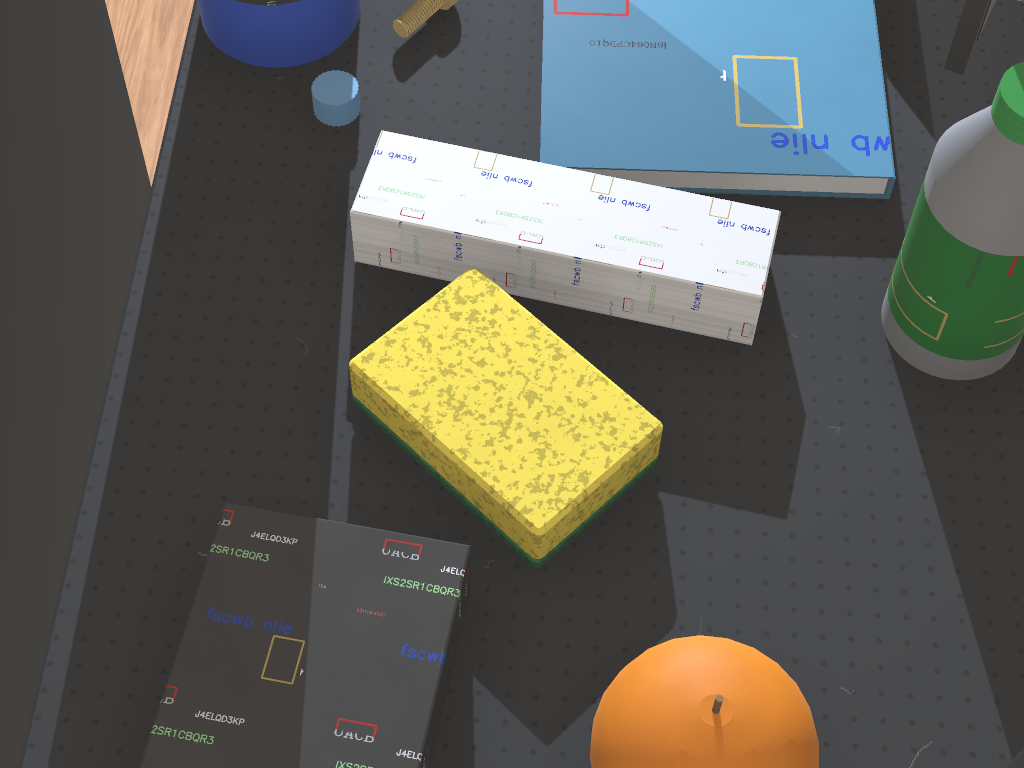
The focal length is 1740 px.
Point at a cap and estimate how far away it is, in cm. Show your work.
Location: (336, 98)
Opposite edges: (333, 70), (338, 125)
Apparent size = √((338 - 333)² + (125 - 70)²) = 55 px
Actual size ≈ 2.5 cm
Distance from the camera = focal length · actual size / apparent size = 1740 · 2.5 / 55 = 79.1 cm
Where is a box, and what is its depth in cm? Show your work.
Location: (565, 236)
Opposite edges: (358, 192), (766, 278)
Apparent size = √((766 - 358)² + (278 - 192)²) = 417 px
Actual size ≈ 17.2 cm
Distance from the camera = focal length · actual size / apparent size = 1740 · 17.2 / 417 = 71.8 cm
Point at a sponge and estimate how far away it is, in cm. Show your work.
Location: (505, 415)
Opposite edges: (404, 319), (609, 506)
Apparent size = √((609 - 404)² + (506 - 319)²) = 277 px
Actual size ≈ 11.1 cm
Distance from the camera = focal length · actual size / apparent size = 1740 · 11.1 / 277 = 69.7 cm
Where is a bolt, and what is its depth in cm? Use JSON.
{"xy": [419, 15], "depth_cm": 81.4}
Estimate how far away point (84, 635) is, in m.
0.653
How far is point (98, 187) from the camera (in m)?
1.388
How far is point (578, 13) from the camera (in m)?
0.811
